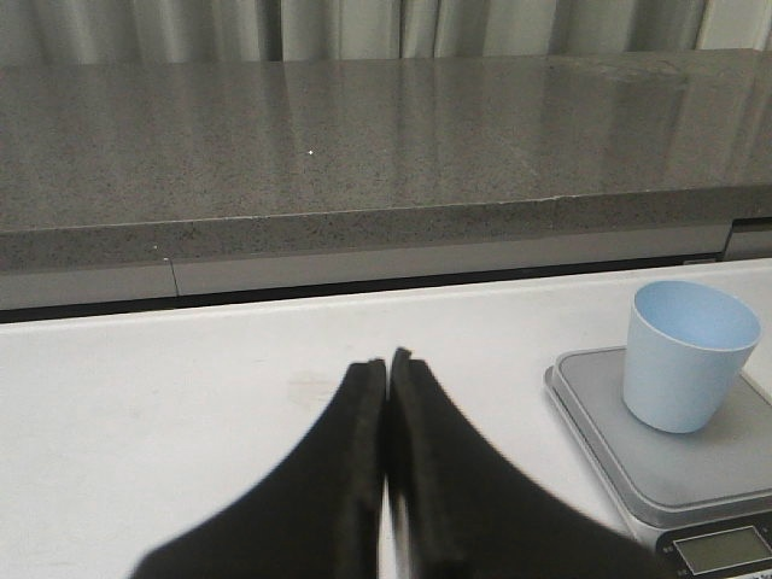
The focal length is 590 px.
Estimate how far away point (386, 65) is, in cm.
104.0
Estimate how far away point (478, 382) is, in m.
0.495
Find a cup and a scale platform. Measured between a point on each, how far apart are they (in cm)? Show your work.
Cup: pixel (712, 325), depth ≈ 39.8 cm
Scale platform: pixel (703, 477), depth ≈ 37.4 cm
Gap in the image plane ≈ 9.5 cm
Depth gap = 39.8 - 37.4 = 2.4 cm
Distance = √(gap in the image plane² + depth gap²) = √(9.5² + 2.4²) = 9.8 cm
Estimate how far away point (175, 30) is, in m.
1.017
